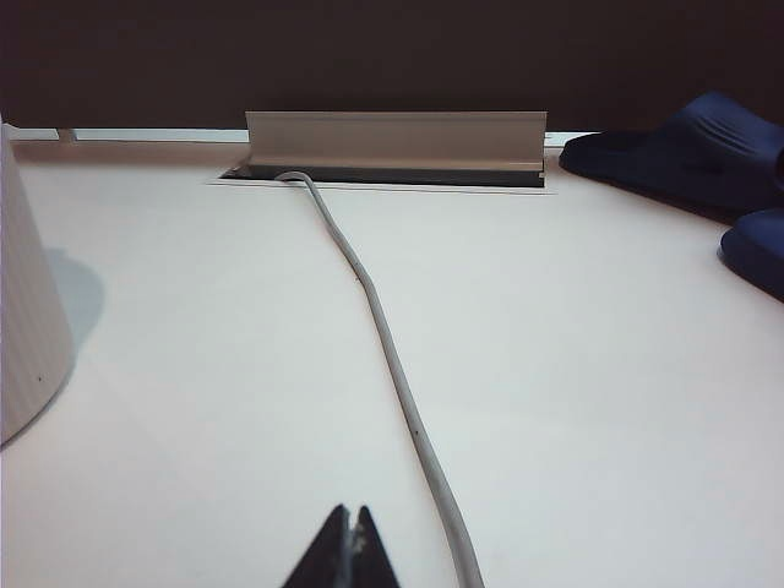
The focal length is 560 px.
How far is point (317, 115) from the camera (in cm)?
69.6
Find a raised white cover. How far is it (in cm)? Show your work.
Position in the image: (395, 140)
Endpoints: (250, 141), (543, 141)
Span in pixels = 543 − 250 = 293 px
Real span ≈ 37.1 cm
Distance from the camera = focal length × real span / span in pixels = 560 × 37.1 / 293 = 70.9 cm
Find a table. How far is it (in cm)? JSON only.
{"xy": [588, 406], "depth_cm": 31.3}
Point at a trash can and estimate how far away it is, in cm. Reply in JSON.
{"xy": [25, 332], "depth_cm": 30.0}
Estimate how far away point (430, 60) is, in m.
0.663
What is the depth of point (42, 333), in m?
0.315
